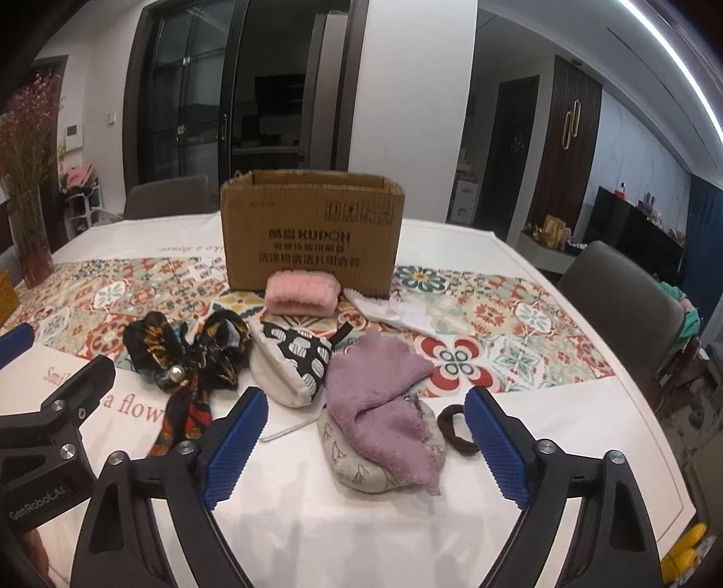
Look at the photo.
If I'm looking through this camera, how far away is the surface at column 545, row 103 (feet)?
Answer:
roughly 5.4 ft
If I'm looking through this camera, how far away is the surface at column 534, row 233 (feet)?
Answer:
roughly 7.0 ft
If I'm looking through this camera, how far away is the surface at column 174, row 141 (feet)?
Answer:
roughly 4.0 ft
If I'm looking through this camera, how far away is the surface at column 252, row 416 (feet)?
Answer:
roughly 0.3 ft
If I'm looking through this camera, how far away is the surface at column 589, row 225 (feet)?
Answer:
roughly 7.0 ft
